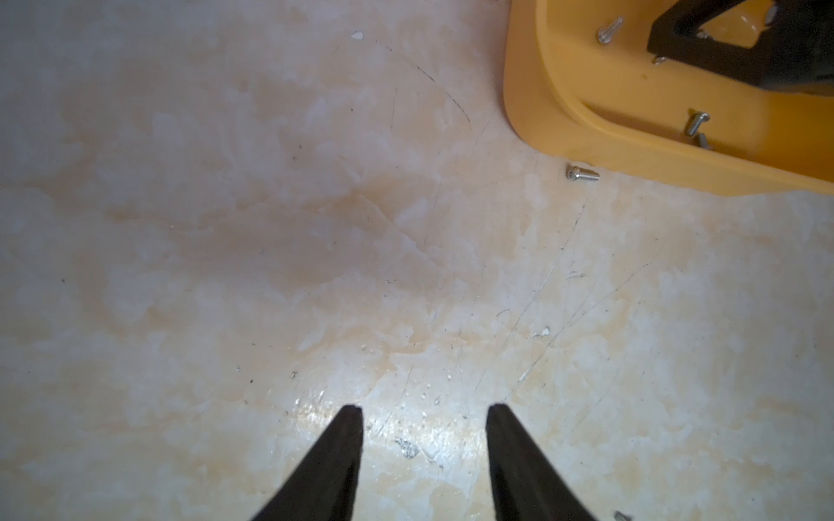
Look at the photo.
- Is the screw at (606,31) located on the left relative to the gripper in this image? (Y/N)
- N.
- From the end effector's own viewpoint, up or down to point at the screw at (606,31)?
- Up.
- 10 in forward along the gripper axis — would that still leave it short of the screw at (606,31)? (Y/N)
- N.
